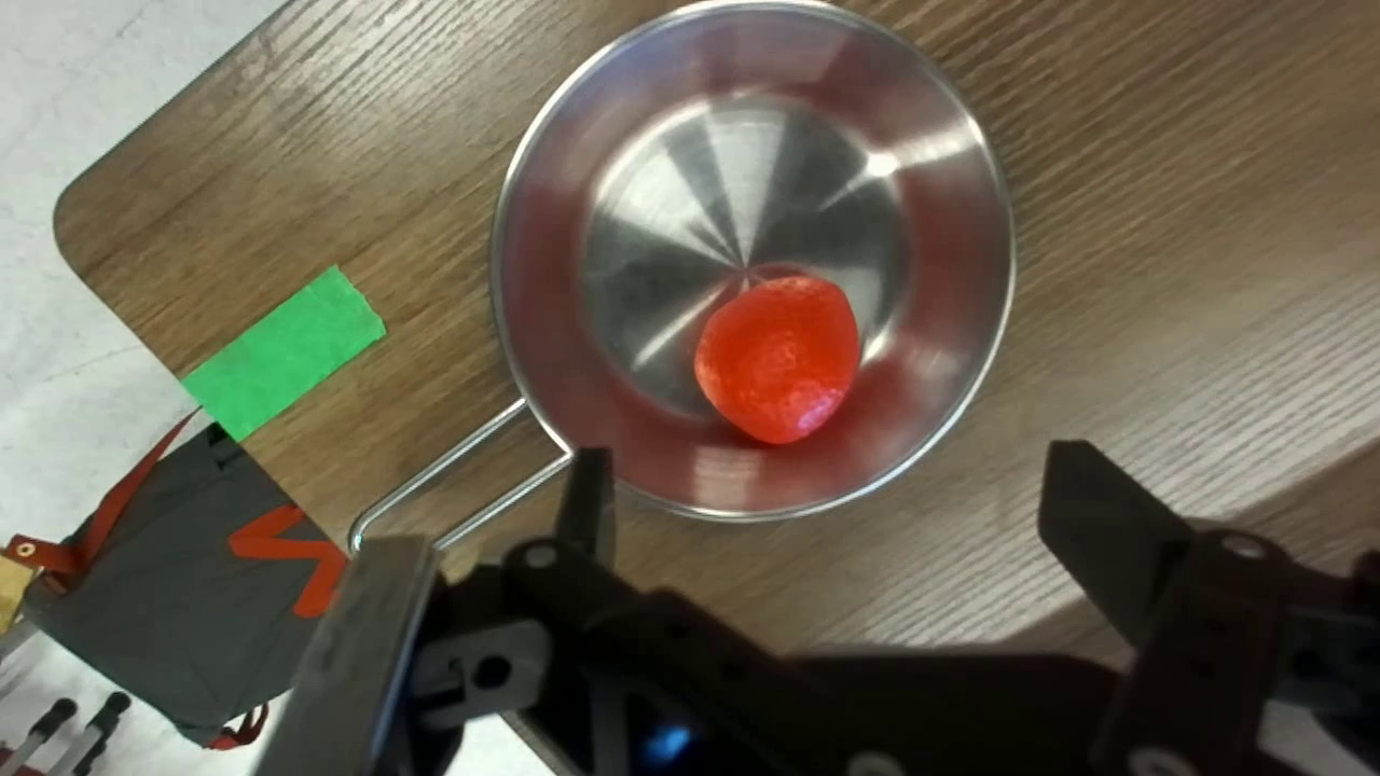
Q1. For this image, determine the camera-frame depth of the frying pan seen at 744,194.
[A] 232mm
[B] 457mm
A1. [A] 232mm

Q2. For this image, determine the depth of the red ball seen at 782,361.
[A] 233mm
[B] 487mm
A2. [A] 233mm

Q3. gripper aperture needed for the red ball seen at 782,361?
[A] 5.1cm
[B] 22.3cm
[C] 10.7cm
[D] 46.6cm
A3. [A] 5.1cm

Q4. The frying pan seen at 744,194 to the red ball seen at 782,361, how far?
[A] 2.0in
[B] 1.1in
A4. [A] 2.0in

